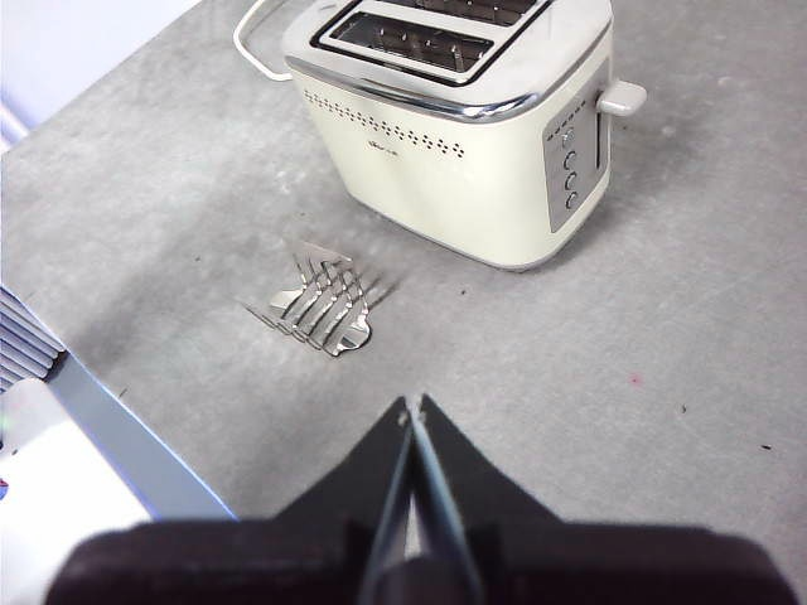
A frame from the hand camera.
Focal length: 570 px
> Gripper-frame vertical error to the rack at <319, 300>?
Down by 11.8 cm.
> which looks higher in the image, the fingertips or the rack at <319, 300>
The rack at <319, 300>.
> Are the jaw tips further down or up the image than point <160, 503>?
Up.
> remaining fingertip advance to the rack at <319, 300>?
38.6 cm.
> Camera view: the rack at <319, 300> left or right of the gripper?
Left.
